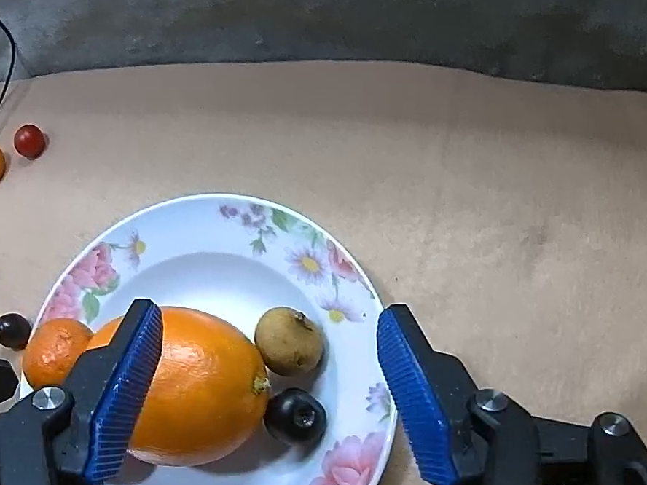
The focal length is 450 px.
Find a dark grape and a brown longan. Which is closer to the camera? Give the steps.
Dark grape: at (10, 328), depth: about 22.7 cm
Brown longan: at (291, 341), depth: about 16.7 cm
Comparison: 16.7 < 22.7
Answer: brown longan
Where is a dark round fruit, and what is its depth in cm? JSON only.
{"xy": [294, 416], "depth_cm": 15.6}
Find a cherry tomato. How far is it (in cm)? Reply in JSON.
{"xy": [28, 140], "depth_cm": 31.0}
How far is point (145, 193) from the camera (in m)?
0.27
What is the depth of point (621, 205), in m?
0.17
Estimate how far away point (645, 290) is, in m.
0.15
